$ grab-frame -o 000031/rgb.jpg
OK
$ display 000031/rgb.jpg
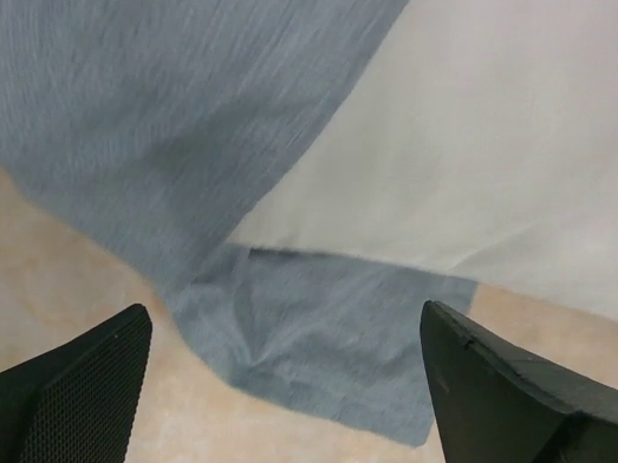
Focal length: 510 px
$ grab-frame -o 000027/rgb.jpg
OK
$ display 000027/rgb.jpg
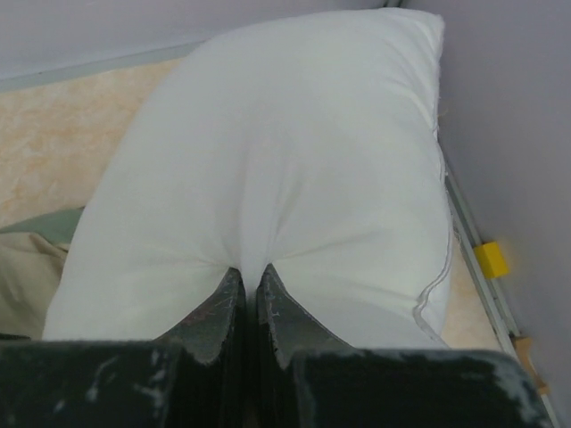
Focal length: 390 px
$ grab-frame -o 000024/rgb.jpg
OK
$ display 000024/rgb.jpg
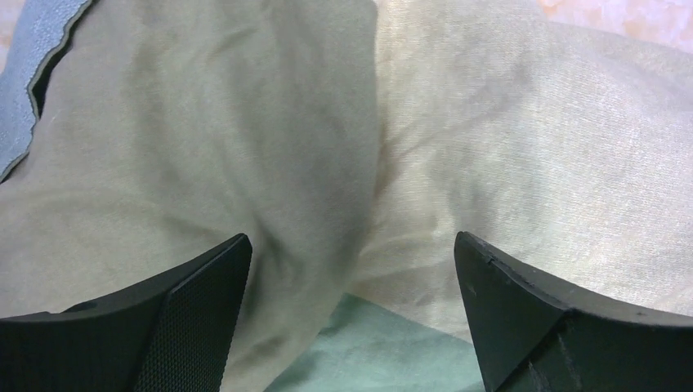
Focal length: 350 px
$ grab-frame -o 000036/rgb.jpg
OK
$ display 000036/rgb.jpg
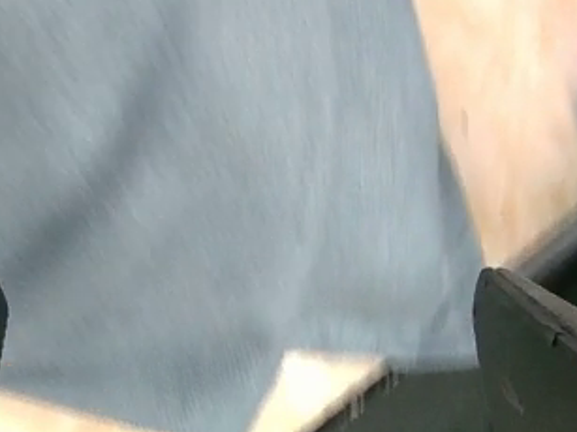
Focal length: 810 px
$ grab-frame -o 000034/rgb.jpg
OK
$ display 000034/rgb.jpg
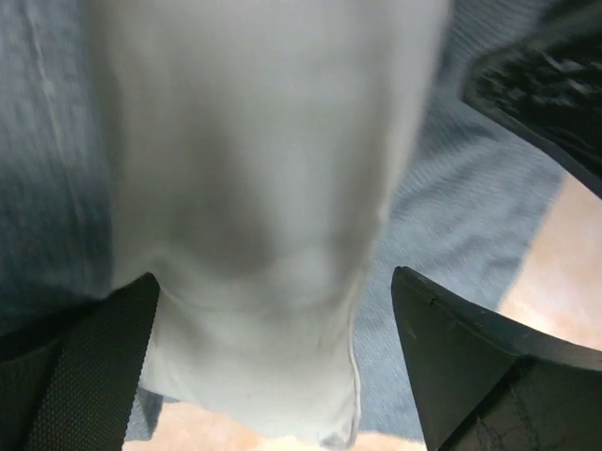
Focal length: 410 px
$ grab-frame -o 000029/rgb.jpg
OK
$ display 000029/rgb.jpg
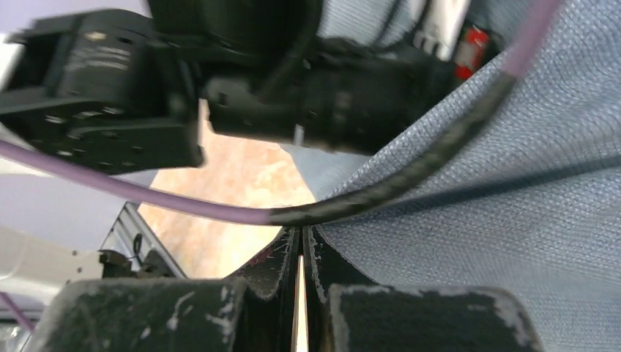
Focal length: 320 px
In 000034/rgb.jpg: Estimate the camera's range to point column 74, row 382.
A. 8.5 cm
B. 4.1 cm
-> A. 8.5 cm
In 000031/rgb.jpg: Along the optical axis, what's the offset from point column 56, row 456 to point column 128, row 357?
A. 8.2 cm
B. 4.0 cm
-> B. 4.0 cm
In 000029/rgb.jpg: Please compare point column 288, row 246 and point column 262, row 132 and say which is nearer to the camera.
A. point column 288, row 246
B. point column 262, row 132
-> A. point column 288, row 246
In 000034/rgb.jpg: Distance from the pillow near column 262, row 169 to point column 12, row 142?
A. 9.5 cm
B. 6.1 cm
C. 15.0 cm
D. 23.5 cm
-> A. 9.5 cm
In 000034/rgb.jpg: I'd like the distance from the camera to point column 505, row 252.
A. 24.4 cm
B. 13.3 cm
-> A. 24.4 cm
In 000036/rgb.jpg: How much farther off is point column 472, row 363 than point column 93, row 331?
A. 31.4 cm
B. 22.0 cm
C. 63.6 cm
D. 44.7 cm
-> B. 22.0 cm
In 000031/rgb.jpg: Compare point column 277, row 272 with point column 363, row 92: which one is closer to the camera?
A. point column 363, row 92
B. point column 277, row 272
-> A. point column 363, row 92
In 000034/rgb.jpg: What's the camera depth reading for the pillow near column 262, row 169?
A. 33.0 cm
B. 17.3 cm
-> B. 17.3 cm
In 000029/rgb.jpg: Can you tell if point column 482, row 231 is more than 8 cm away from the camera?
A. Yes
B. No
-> A. Yes
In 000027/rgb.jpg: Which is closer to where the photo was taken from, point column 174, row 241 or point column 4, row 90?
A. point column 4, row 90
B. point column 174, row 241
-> B. point column 174, row 241
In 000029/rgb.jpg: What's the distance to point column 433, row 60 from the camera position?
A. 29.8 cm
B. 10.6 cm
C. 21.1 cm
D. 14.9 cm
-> D. 14.9 cm
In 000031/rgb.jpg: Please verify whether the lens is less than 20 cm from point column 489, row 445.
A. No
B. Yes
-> B. Yes
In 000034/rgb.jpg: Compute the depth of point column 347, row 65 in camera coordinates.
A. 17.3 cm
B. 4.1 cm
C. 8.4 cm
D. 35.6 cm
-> A. 17.3 cm
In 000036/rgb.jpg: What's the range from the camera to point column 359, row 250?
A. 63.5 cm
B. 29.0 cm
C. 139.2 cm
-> B. 29.0 cm
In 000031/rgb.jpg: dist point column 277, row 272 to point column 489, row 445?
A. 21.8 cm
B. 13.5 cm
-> A. 21.8 cm
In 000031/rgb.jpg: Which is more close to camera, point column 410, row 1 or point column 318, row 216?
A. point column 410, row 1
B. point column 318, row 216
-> A. point column 410, row 1
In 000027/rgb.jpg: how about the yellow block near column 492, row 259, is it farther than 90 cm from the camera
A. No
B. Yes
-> A. No
